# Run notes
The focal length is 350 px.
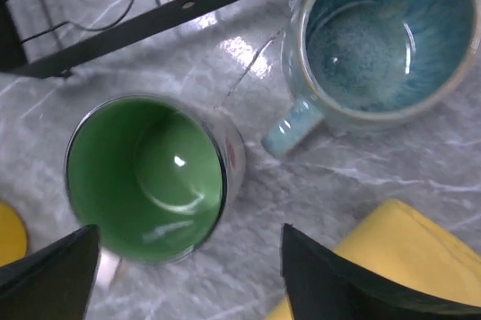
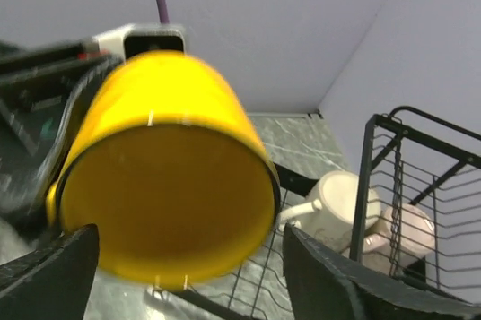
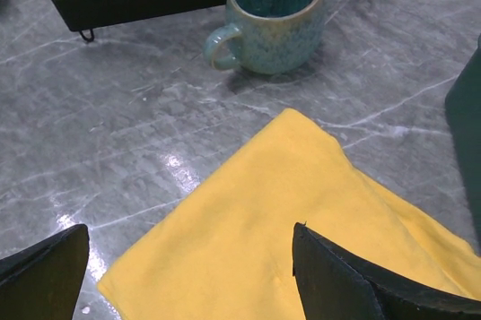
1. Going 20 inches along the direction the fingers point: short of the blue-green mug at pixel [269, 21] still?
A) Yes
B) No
B
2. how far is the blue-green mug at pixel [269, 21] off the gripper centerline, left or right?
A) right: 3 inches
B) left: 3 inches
A
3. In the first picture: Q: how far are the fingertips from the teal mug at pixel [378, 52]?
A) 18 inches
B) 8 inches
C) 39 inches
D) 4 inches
B
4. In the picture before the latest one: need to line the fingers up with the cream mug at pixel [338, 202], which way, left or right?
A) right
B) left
A
